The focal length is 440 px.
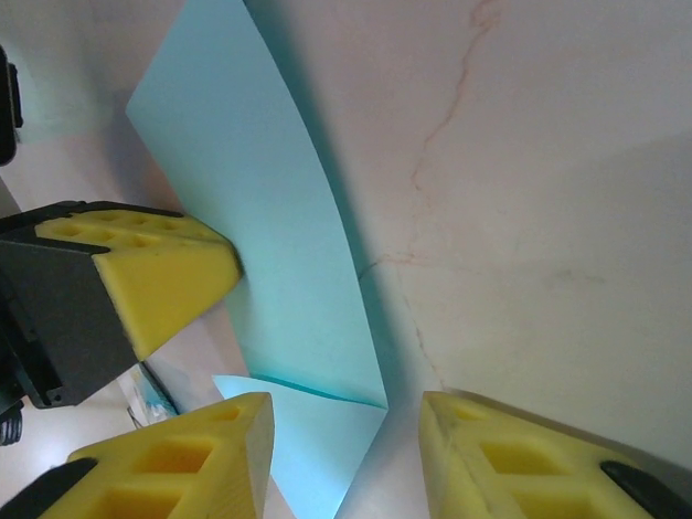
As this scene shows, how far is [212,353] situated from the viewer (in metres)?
0.220

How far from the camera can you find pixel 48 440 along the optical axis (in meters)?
0.626

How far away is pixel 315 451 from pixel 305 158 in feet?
0.350

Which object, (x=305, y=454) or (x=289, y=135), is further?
(x=305, y=454)

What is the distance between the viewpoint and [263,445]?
0.279ft

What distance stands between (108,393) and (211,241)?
2.206ft

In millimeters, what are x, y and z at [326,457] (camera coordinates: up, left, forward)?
(-69, 7, 149)

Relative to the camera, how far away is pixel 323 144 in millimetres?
94

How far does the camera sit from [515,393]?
0.082 meters

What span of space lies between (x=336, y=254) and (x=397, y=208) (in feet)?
0.081

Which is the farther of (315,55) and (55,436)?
(55,436)

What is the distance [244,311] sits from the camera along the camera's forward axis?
0.160 metres

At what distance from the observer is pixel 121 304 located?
12.5 cm

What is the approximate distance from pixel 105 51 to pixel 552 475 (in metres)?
0.199

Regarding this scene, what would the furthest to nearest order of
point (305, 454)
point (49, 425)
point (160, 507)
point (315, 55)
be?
point (49, 425) → point (305, 454) → point (315, 55) → point (160, 507)

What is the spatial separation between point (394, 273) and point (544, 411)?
0.038 metres

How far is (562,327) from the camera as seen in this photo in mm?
69

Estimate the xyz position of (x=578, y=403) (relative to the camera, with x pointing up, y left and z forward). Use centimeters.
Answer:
(-2.4, -3.9, 7.2)

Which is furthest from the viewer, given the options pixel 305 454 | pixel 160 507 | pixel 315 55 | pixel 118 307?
pixel 305 454

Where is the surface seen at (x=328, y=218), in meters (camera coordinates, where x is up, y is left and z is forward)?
(0.010, 0.004, 0.101)

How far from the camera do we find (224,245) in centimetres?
14.2

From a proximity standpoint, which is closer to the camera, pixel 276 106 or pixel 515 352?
pixel 515 352

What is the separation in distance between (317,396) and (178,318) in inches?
1.96
